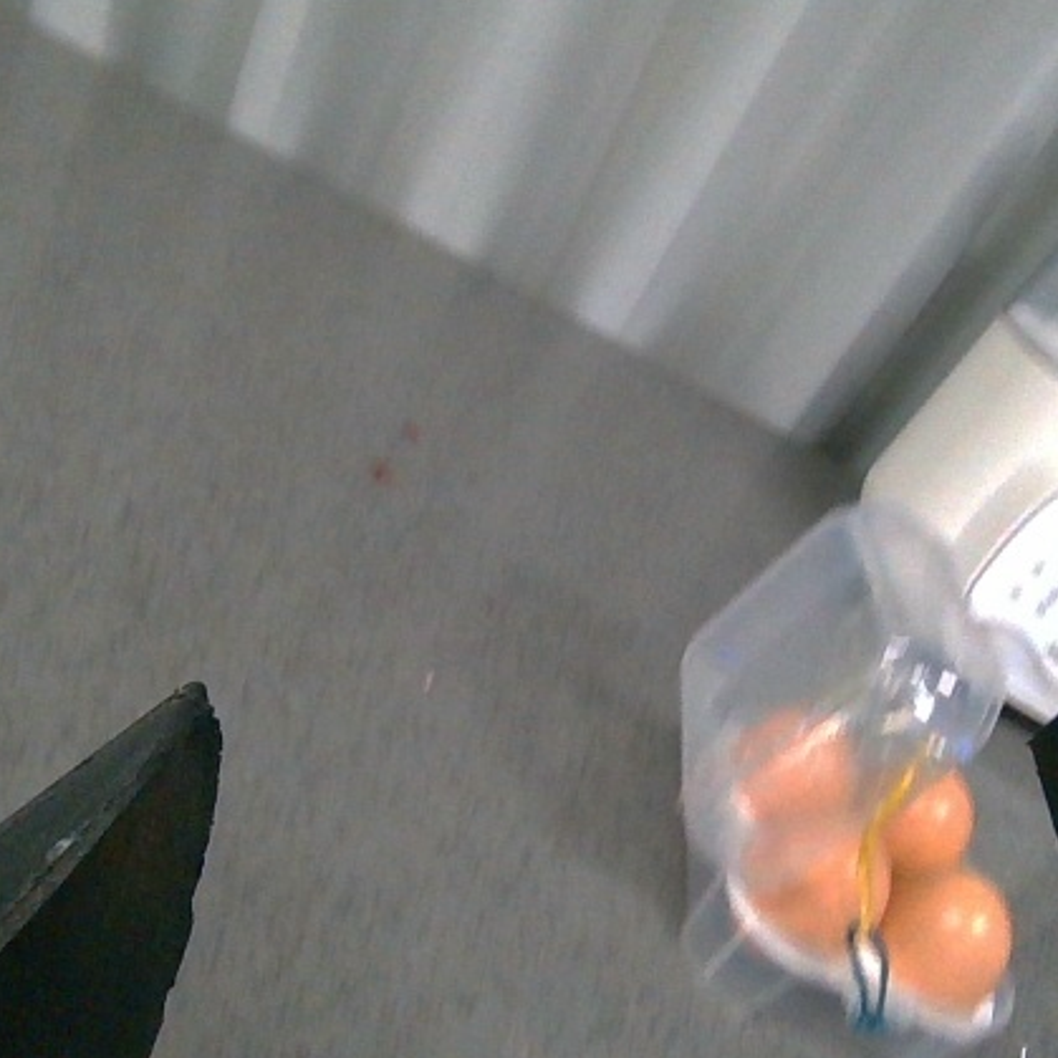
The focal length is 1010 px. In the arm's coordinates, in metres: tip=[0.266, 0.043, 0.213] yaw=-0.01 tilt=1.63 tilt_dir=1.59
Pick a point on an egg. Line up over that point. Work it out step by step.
Egg: pixel (945, 925)
Spot straight below the gripper: below the picture
Error right in the picture ~ 0.170 m
Error up in the picture ~ 0.125 m
Picture right, in the arm's axes = (cos(yaw), sin(yaw)) = (cos(-0.01), sin(-0.01)) = (1.000, -0.010)
Picture up, in the arm's axes = (-sin(yaw), cos(yaw)) = (0.010, 1.000)
Move = error right * picture right + error up * picture up = 0.170 * (1.000, -0.010) + 0.125 * (0.010, 1.000) = (0.171, 0.123) m
Target = tip + move = (0.266, 0.043) + (0.171, 0.123) = (0.437, 0.166) m
Distance to move = sqrt(0.171**2 + 0.123**2) = 0.211 m
Lined up before the move (within 0.02 m)? 0.211 >= 0.02, so no
